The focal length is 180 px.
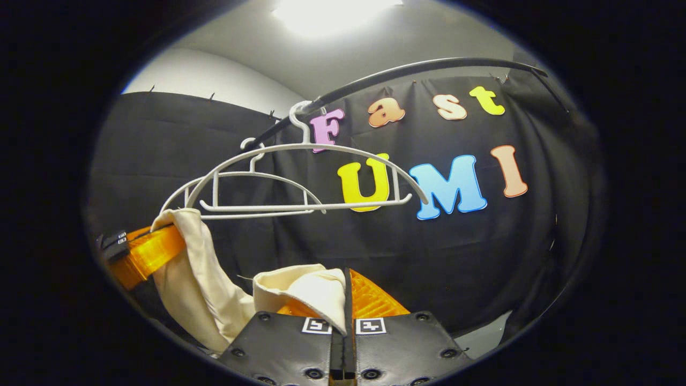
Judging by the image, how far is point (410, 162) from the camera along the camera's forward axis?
781 millimetres

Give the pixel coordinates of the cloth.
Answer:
(198, 279)

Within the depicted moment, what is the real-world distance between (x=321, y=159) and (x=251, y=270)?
877mm

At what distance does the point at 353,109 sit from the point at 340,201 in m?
0.680

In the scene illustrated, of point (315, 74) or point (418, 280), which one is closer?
point (418, 280)

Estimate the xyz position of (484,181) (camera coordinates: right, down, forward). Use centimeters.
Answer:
(65.7, -8.2, 60.7)

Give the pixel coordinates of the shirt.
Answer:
(305, 289)

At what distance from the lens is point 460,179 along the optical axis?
0.662m

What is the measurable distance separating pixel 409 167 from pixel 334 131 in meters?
0.538

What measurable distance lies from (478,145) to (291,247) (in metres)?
1.212

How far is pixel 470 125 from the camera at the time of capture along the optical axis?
2.135 ft

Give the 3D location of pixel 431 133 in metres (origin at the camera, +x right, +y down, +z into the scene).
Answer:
(0.447, -0.368, 0.749)

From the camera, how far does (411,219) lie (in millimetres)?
708

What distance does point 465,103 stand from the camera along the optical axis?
25.98 inches

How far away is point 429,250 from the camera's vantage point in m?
0.660

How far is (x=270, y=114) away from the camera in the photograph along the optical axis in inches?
49.44

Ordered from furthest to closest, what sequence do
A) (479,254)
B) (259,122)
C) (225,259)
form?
(259,122) → (225,259) → (479,254)

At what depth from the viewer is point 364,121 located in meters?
0.935

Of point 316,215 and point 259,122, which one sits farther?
point 259,122
